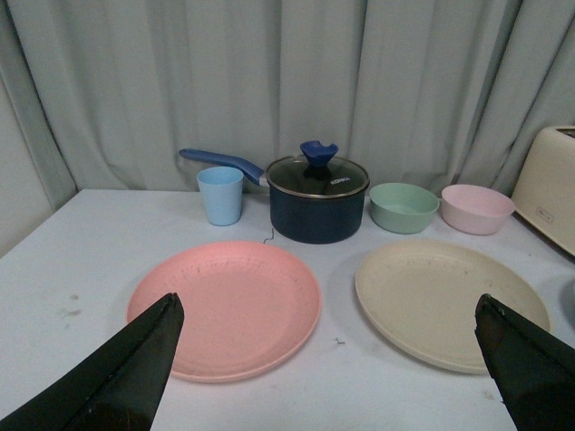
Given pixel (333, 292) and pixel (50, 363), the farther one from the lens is pixel (333, 292).
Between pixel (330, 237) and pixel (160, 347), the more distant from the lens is pixel (330, 237).
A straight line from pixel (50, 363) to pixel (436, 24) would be 675 millimetres long.
